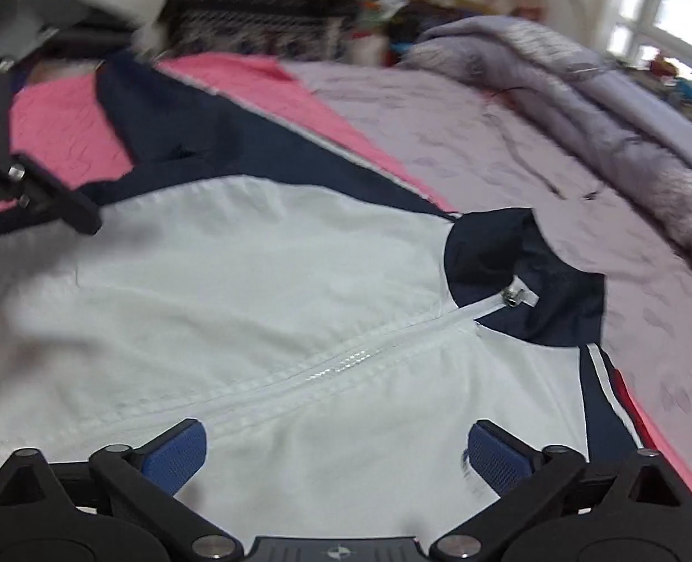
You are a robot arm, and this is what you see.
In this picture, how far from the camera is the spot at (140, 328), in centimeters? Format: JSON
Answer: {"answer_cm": 22.4}
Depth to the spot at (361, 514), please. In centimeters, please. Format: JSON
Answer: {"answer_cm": 17.1}
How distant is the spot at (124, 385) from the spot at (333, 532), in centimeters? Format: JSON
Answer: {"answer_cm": 12.9}
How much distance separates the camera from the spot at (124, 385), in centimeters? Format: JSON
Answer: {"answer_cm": 19.3}
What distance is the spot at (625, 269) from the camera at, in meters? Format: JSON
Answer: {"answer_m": 0.465}
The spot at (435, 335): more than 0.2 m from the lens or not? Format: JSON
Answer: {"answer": true}
